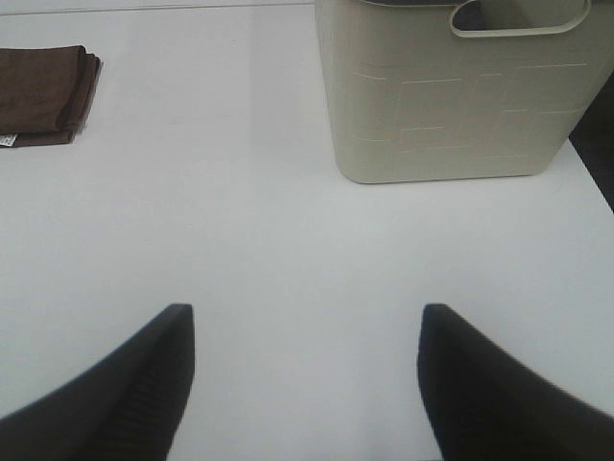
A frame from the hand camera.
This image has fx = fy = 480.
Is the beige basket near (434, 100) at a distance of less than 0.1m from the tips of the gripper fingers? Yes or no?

no

